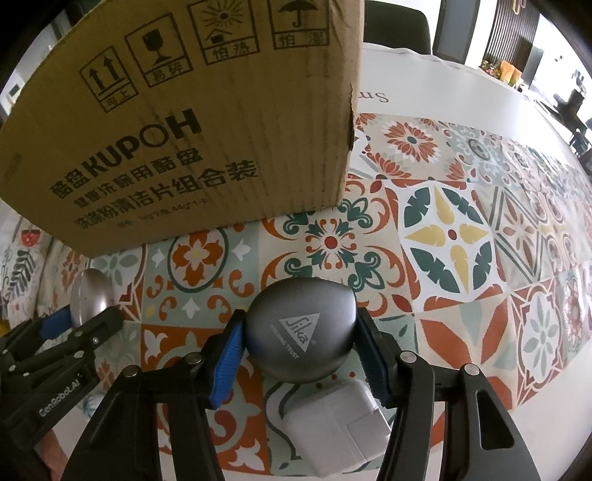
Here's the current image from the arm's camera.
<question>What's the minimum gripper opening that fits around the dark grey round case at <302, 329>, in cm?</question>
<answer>About 4.9 cm</answer>
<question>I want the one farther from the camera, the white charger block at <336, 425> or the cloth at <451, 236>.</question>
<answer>The cloth</answer>
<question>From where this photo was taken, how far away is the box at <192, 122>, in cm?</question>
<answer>About 6.9 cm</answer>
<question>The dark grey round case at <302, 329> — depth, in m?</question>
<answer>About 0.093 m</answer>
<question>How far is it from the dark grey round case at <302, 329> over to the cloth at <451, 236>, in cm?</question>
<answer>About 12.4 cm</answer>
